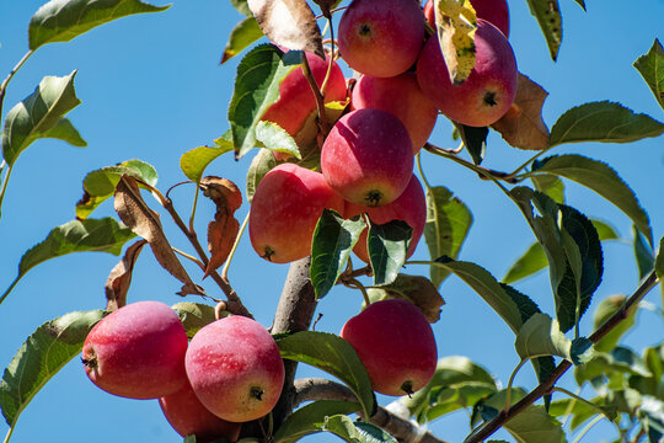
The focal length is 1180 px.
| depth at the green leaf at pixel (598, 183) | 0.63 metres |
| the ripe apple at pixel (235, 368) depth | 0.53 metres |
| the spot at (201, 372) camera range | 0.53 metres |
